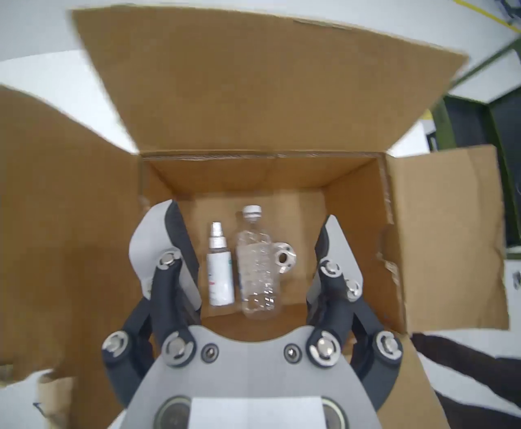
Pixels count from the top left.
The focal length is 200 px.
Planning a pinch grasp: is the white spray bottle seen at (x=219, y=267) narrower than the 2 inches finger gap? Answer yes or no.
yes
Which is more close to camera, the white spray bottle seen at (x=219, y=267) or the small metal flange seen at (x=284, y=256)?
Going with the white spray bottle.
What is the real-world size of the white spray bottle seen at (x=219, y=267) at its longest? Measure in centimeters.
I make the white spray bottle seen at (x=219, y=267) about 13.4 centimeters.
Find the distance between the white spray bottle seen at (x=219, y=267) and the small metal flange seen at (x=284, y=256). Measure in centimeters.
Around 12.0 centimeters, point to point.
